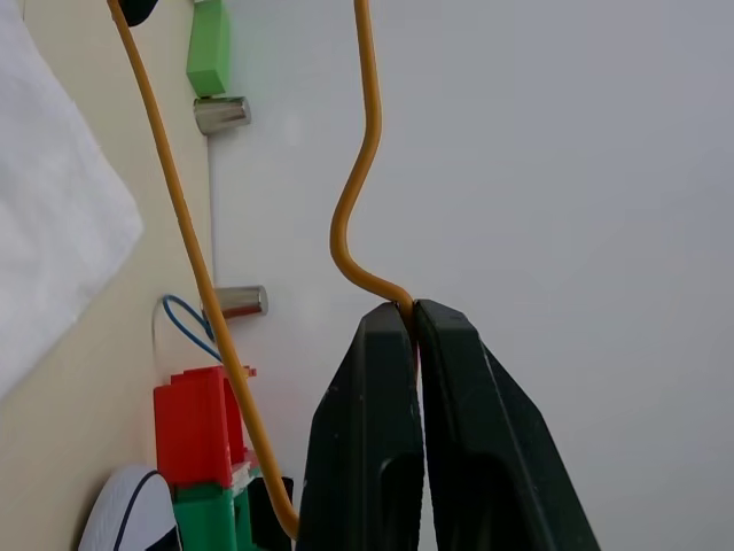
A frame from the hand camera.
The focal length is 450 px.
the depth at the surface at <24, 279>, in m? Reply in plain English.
The depth of the surface at <24, 279> is 0.293 m.
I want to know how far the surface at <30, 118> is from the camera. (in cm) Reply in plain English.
Along the camera's viewing axis, the surface at <30, 118> is 32.5 cm out.
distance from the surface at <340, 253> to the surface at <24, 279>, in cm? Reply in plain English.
A string stretched from the surface at <340, 253> to the surface at <24, 279> would measure 28.8 cm.
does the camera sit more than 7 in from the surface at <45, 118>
Yes.
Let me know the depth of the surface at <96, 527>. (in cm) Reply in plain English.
Relative to the camera, the surface at <96, 527> sits at a depth of 31.9 cm.
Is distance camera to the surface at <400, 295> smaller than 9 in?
Yes.
